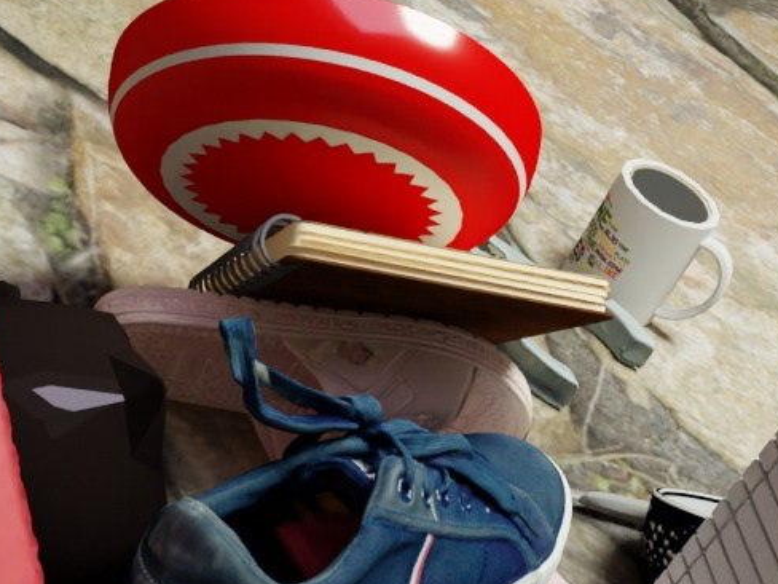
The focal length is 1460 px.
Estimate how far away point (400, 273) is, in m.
0.741
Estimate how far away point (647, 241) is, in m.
0.974
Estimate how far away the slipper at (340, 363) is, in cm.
74.3
